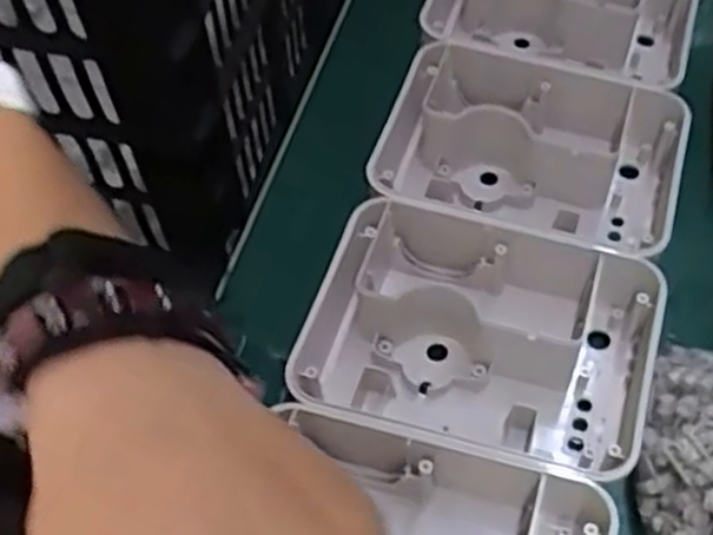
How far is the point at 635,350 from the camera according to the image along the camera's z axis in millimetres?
339

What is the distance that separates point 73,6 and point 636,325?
31.1cm

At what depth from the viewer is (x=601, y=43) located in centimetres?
43.0

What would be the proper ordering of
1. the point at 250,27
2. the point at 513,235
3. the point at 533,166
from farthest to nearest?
the point at 250,27, the point at 533,166, the point at 513,235

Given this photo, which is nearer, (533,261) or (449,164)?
(533,261)

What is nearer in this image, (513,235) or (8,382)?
(8,382)

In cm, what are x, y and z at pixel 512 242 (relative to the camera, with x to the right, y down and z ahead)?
(6.3, -1.0, 34.4)

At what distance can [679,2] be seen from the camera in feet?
1.423

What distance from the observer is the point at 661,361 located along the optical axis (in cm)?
32.8

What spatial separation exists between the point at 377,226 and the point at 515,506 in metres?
0.122

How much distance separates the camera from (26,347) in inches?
8.63

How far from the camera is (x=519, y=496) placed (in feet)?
1.007

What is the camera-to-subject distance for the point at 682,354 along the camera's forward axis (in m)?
0.327

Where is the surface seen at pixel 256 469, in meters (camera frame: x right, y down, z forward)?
(-0.022, 0.046, 0.197)

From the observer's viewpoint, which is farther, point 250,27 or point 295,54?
point 295,54

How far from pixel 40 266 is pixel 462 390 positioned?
6.36 inches

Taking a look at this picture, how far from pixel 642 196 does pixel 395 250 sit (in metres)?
0.126

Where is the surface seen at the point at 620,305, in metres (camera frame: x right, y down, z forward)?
(0.109, 0.016, 0.344)

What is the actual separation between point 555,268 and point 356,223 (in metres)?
0.083

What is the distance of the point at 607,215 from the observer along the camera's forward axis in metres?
0.389

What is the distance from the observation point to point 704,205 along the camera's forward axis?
0.409m

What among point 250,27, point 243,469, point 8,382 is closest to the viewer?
point 243,469
